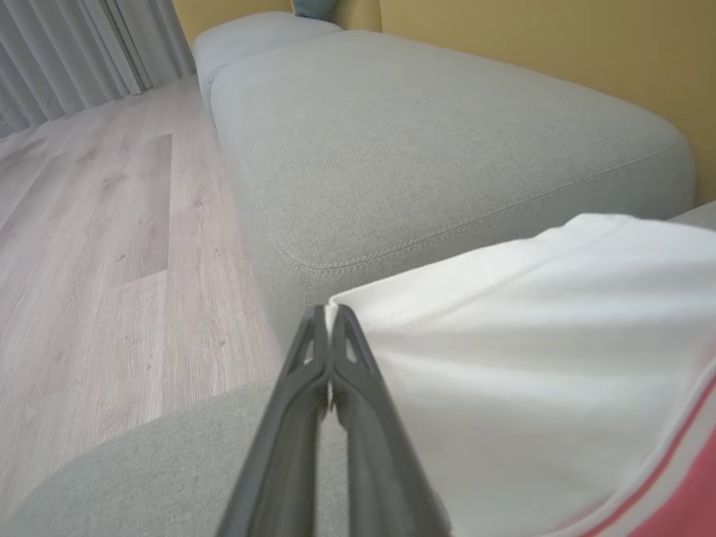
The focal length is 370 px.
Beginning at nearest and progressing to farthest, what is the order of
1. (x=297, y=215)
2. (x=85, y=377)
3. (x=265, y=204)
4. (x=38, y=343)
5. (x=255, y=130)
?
(x=297, y=215) → (x=265, y=204) → (x=255, y=130) → (x=85, y=377) → (x=38, y=343)

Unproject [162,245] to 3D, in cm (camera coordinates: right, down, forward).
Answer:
(-58.4, -7.1, 105.1)

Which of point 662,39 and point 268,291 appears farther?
point 662,39

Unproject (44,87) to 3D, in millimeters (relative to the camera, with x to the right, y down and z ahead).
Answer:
(-2346, -1368, 2523)

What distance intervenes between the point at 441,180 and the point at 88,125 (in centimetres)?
277.1

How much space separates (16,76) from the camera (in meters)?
2.421

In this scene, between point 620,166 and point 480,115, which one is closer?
point 620,166

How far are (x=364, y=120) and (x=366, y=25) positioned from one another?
97.6 cm

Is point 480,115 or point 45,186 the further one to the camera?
point 45,186

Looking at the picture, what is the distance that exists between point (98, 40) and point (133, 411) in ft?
9.954

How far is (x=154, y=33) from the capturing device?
2.637m

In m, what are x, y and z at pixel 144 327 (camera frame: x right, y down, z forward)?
(-0.497, 0.136, 0.802)

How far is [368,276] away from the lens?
36.6cm

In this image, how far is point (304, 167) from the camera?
0.480 meters

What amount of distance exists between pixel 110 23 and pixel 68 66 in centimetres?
44.6

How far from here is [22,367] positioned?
2.486ft

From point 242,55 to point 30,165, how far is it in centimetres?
163.4

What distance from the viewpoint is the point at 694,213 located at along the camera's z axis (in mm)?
340

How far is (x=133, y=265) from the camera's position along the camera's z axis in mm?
995

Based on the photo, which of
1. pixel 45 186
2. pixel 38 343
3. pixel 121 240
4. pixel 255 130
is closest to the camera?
pixel 255 130

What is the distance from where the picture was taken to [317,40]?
1101mm

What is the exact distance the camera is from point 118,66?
2.603 metres

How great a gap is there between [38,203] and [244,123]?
1392mm
